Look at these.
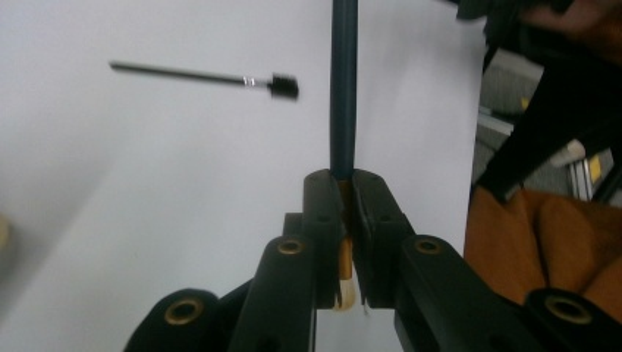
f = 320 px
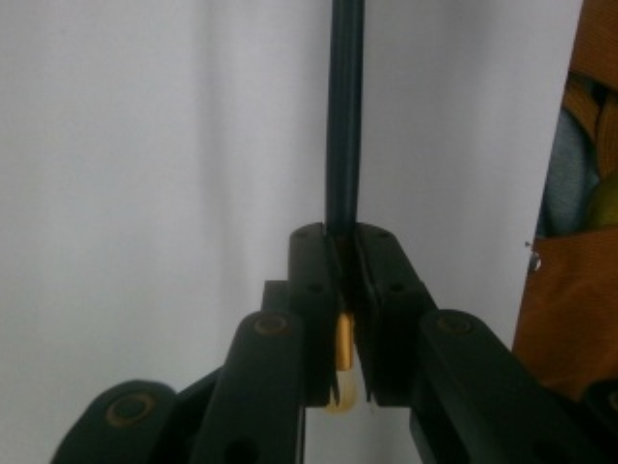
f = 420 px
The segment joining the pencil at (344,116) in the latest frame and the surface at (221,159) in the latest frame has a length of 62 mm.
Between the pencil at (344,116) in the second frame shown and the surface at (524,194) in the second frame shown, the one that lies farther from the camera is the surface at (524,194) in the second frame shown.
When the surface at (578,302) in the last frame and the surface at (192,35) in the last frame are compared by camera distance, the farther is the surface at (578,302) in the last frame.
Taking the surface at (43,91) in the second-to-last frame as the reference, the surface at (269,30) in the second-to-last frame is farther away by 79 mm.
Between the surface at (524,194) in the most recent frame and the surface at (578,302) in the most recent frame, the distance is 96 mm.
